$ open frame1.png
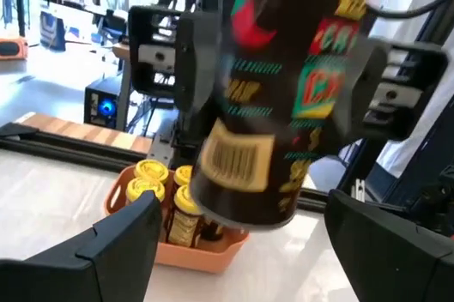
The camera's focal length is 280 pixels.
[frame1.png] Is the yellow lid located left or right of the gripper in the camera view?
left
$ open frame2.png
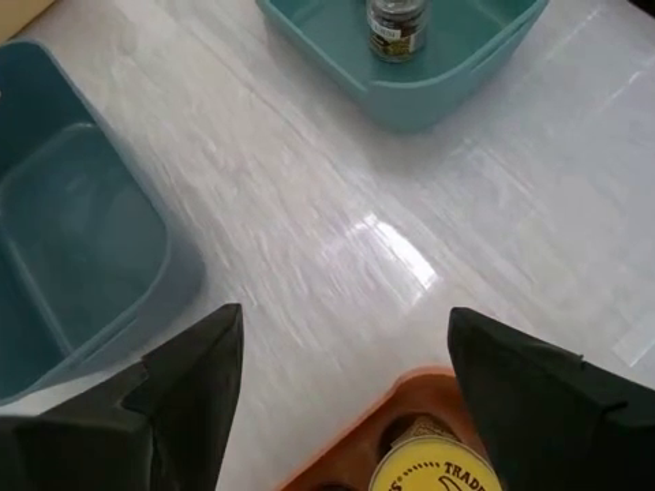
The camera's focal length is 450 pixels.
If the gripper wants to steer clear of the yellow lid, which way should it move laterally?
left
